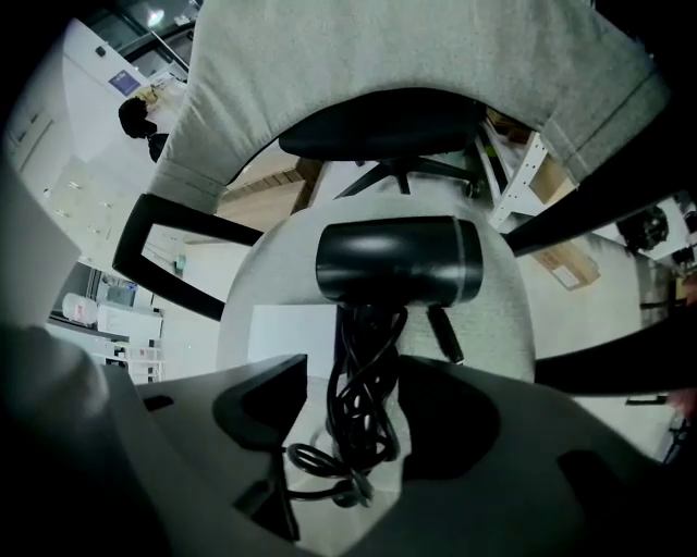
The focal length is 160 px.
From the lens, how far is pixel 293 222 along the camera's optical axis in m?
0.253

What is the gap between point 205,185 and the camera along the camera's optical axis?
184 millimetres

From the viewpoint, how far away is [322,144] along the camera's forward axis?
31.0 cm

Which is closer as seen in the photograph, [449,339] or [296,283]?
[449,339]

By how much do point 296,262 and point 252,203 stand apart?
1.030m

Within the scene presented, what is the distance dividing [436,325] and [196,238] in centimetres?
199.8

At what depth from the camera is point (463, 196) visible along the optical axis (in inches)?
23.24

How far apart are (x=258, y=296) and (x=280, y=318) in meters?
0.093

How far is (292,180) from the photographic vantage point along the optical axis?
0.832 metres

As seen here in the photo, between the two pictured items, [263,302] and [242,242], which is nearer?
[263,302]

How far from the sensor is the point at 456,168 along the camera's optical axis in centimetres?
51.5

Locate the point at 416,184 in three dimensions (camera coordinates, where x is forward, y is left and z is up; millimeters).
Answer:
(686, -327, 437)

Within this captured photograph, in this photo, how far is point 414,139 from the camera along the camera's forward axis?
24.5 centimetres

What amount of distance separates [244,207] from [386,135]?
1081mm

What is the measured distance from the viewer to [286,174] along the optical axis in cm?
79.5

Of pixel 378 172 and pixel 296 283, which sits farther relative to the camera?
pixel 378 172

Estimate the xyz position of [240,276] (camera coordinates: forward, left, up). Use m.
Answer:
(0.249, 0.183, -0.001)

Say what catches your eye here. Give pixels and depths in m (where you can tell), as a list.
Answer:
- grey chair seat [496,317]: 0.116 m
- white sheet [286,333]
- black hair dryer [398,261]
